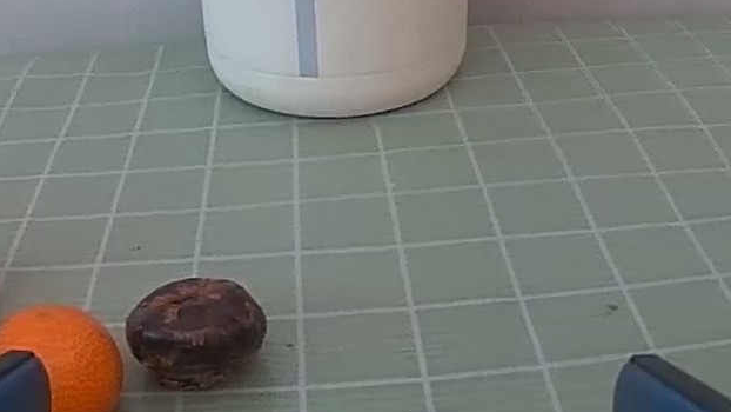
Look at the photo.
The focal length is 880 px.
Keeping the dark brown fruit near column 188, row 330 where it is, which way must the tangerine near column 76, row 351 be moved to reach it, right or left? right
With the gripper camera view in mind, would the dark brown fruit near column 188, row 330 be wider than 60 mm? Yes or no? no
